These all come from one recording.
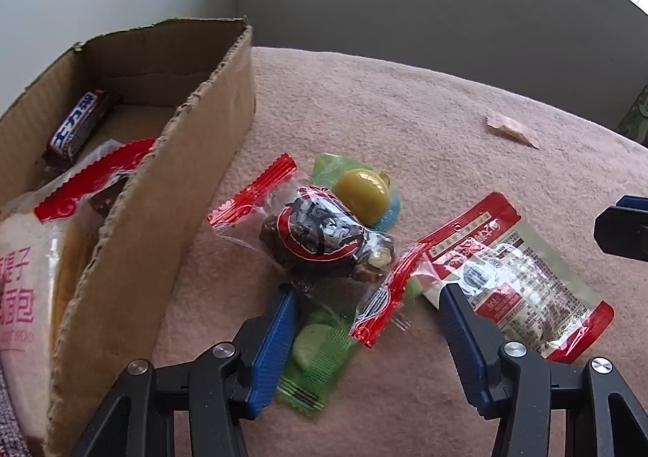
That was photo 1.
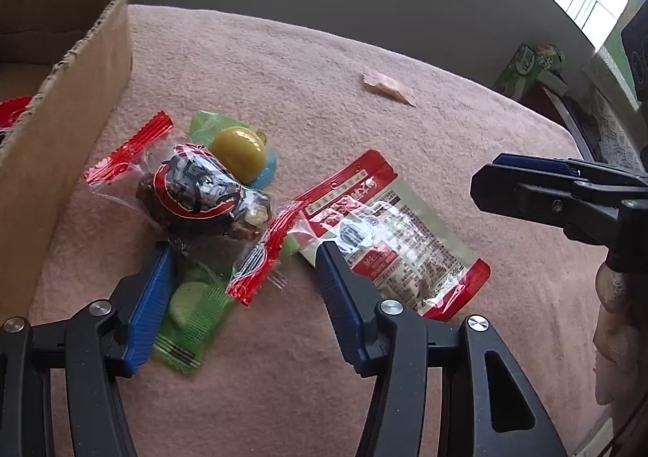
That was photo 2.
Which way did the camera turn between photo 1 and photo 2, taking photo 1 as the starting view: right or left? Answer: Right
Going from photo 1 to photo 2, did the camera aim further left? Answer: No
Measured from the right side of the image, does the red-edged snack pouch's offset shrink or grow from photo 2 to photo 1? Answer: Shrink
